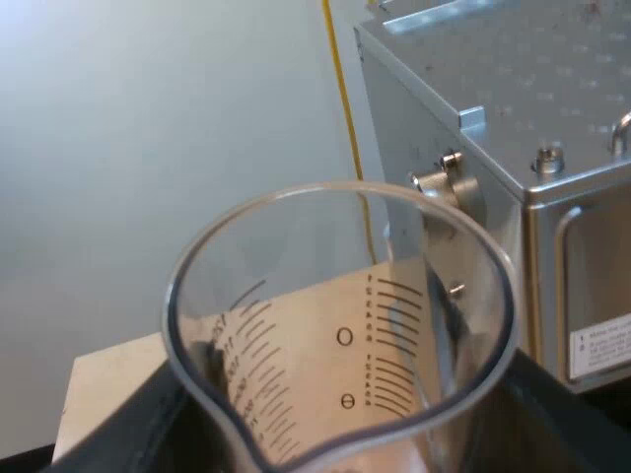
measured distance the metal knob @ (444,182) to the spot at (22,429) (inches) = 53.0
the metal knob @ (444,182) depth (from camera) (inches) = 10.2
Euclidean distance the spot at (122,311) to the spot at (68,92) (inches) = 17.7
further back: the spot at (22,429) or the spot at (268,223) = spot at (22,429)
